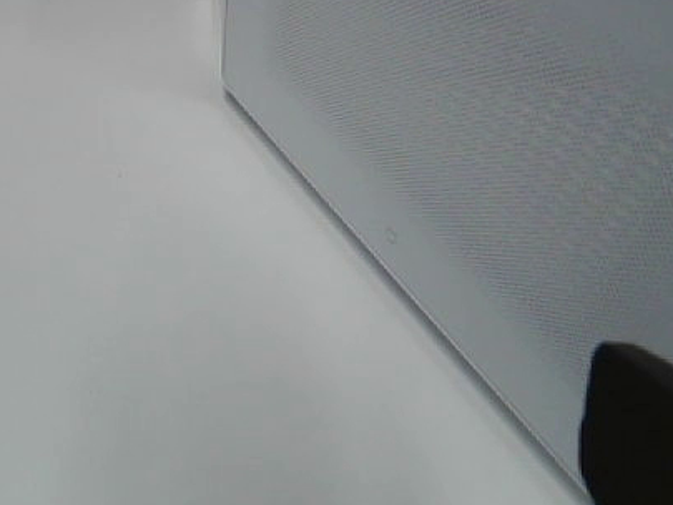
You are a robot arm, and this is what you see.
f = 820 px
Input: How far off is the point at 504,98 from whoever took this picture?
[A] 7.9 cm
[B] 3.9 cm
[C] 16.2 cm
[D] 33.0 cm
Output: D
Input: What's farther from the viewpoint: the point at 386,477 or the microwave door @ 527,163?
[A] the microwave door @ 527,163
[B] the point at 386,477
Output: B
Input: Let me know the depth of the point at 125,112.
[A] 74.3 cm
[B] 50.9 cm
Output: B
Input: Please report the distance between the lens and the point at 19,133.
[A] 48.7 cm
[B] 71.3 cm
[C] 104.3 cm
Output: A
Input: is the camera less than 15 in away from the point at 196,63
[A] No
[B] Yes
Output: A
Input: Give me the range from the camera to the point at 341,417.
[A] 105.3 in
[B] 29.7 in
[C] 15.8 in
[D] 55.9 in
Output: C
